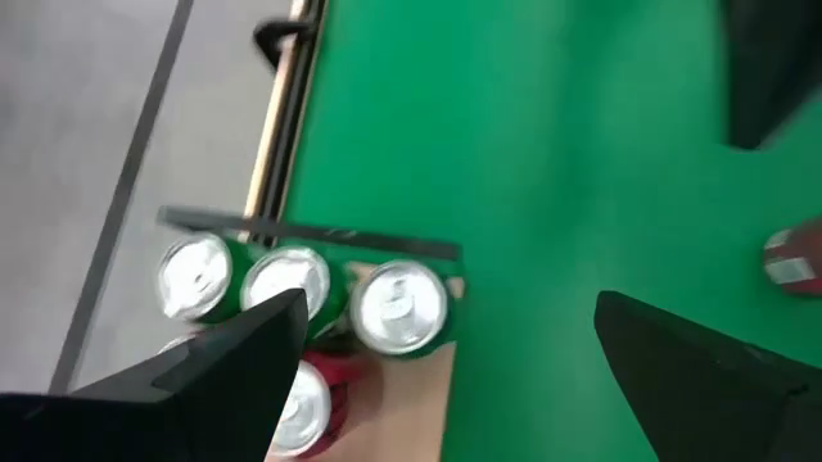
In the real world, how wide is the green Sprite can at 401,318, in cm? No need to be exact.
6
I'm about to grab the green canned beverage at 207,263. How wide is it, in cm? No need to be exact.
6
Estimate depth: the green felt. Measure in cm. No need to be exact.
44
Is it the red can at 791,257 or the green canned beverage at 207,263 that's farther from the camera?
red can
